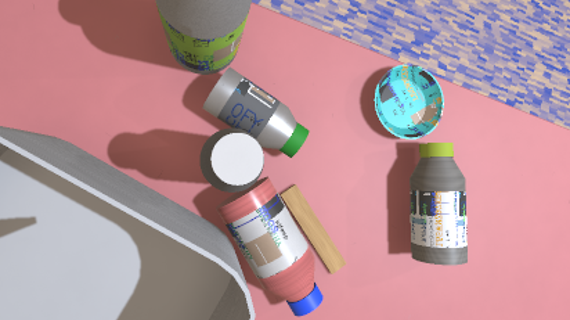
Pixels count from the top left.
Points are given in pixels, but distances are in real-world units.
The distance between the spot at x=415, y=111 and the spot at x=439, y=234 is 5 in.
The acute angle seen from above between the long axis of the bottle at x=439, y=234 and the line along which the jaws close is 89 deg.
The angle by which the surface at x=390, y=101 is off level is 0 deg.
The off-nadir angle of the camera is 12 deg.
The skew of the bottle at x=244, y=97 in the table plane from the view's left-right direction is 33 deg.
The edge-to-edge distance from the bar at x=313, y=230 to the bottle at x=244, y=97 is 1 in.
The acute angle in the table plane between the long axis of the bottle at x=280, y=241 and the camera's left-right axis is 59 deg.
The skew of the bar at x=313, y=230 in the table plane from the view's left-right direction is 57 deg.
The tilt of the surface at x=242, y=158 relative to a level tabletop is 0 deg.
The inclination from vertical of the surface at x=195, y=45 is 0 deg.
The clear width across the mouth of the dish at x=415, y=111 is 3 in.
